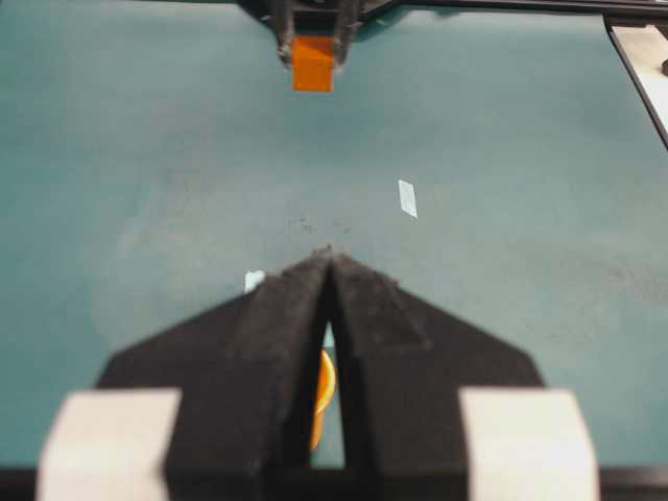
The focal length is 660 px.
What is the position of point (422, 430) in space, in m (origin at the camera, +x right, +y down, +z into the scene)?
(0.008, 0.016, 0.056)

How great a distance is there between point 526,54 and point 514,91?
7.0cm

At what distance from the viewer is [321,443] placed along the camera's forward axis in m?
0.369

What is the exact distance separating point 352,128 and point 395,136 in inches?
1.45

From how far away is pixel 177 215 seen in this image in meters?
0.485

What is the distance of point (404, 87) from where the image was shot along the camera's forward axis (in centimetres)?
61.1

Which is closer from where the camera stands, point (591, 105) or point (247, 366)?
point (247, 366)

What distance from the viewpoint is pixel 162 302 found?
0.428 m

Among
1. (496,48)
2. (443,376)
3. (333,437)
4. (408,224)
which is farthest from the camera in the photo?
(496,48)

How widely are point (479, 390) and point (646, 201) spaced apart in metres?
0.519

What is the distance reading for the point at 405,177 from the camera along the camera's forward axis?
0.526 m

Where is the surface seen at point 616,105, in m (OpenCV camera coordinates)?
(0.271, -0.130, 0.610)

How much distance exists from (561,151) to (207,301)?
0.326 m

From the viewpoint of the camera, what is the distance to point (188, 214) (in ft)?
1.595

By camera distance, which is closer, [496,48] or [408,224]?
[408,224]

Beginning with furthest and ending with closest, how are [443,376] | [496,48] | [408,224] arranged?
[496,48]
[408,224]
[443,376]

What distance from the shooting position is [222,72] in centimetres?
61.3

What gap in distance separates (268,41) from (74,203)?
0.876ft

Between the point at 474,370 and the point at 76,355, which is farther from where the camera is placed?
the point at 76,355

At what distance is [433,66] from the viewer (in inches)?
25.15

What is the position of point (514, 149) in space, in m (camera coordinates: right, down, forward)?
(0.161, -0.081, 0.558)

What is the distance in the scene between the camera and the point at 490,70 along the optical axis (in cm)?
63.9

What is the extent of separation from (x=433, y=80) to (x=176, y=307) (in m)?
0.339
